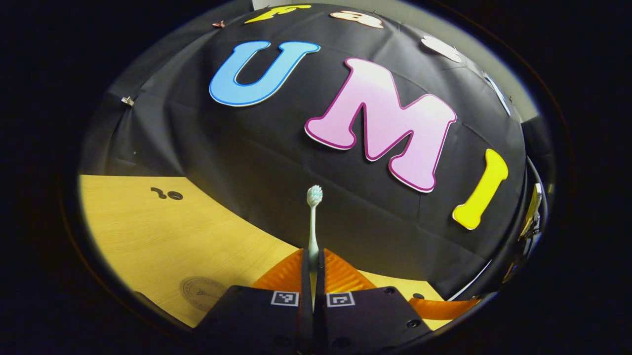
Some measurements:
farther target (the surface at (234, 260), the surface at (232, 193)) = surface at (232, 193)
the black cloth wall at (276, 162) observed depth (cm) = 38
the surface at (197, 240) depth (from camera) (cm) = 26
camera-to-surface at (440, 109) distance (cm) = 29
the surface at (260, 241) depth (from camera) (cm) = 40
